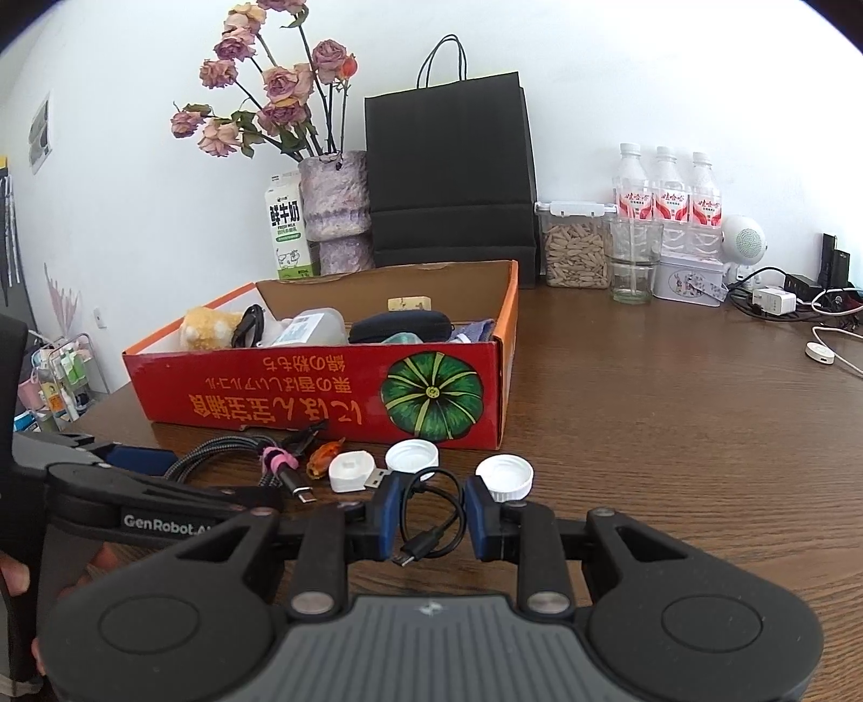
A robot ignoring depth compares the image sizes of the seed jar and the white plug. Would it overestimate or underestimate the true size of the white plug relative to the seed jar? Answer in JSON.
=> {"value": "overestimate"}
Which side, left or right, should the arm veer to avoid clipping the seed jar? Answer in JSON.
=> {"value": "left"}
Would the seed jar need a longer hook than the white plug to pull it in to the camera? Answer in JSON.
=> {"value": "yes"}
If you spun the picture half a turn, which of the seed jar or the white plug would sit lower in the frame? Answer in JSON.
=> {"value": "the seed jar"}
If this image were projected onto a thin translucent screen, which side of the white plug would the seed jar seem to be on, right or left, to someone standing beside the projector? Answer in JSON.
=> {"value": "right"}
